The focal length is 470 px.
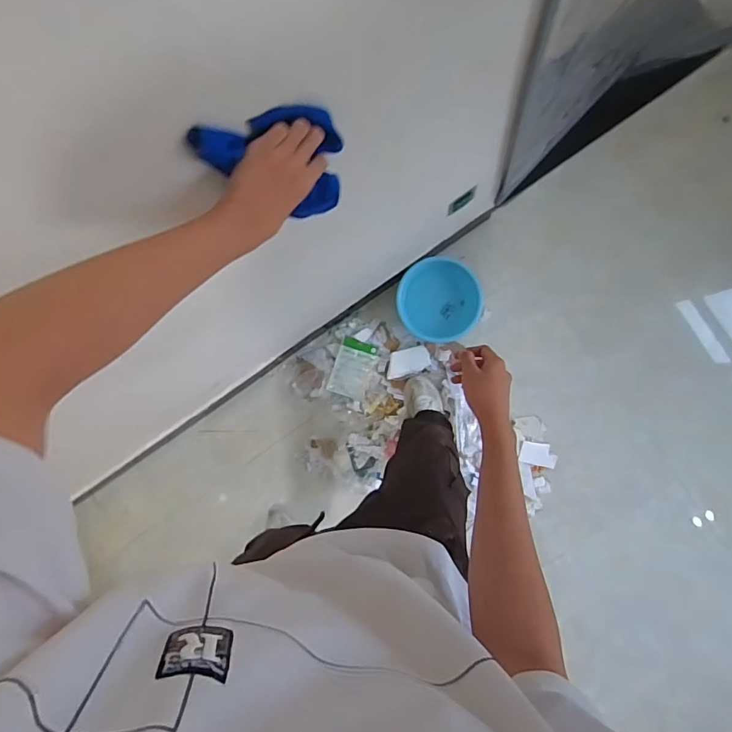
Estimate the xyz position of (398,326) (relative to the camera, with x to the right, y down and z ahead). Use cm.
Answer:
(11.2, -12.6, 149.4)

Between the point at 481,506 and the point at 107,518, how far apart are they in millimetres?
1448

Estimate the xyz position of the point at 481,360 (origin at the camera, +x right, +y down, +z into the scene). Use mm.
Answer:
(158, -7, 620)

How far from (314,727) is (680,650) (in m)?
1.723

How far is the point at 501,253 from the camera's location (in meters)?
1.439

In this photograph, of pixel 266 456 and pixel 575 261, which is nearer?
pixel 575 261

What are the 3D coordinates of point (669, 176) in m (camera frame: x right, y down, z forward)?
(1.069, -0.665, 1.557)

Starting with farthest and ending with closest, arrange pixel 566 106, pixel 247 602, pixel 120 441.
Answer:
pixel 120 441, pixel 566 106, pixel 247 602

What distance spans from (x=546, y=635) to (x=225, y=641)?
0.291 metres

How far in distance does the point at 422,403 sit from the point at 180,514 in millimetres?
859

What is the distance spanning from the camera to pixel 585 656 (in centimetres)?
155.8

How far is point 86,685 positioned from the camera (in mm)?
230

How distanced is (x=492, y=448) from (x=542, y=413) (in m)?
1.002

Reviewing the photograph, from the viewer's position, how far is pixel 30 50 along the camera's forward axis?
35.7 centimetres

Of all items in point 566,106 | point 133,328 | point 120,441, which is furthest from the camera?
point 120,441

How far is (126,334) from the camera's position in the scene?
0.382 m

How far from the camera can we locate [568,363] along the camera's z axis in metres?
1.426

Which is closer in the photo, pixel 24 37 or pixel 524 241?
pixel 24 37

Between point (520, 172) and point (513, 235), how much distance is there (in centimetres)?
21.4

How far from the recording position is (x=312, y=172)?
20.65 inches

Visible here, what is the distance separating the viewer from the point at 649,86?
133.5 cm

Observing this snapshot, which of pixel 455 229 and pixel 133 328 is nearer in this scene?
pixel 133 328

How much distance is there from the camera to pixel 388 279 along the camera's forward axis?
1408 millimetres
